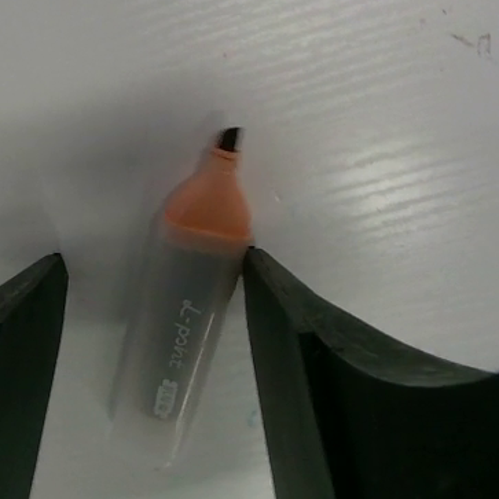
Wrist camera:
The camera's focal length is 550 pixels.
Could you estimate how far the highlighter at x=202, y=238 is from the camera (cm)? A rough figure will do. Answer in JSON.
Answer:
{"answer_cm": 14}
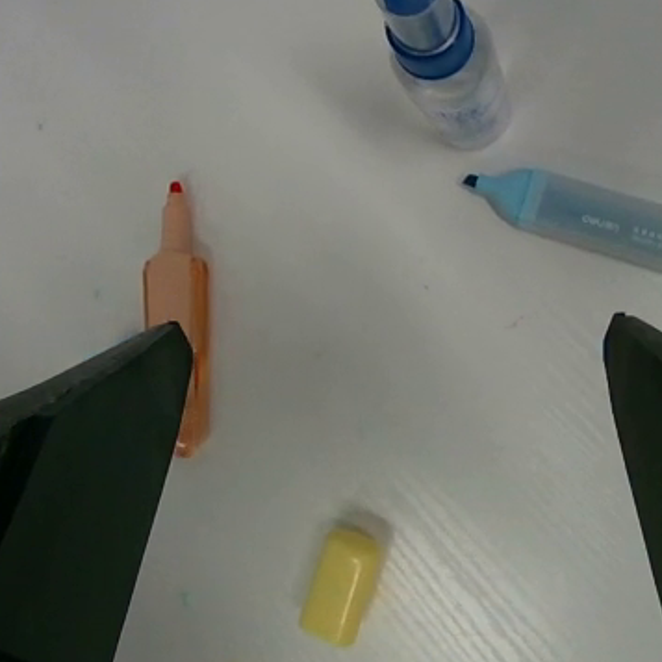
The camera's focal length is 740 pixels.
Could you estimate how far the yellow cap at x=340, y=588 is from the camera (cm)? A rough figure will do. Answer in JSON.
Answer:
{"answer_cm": 28}
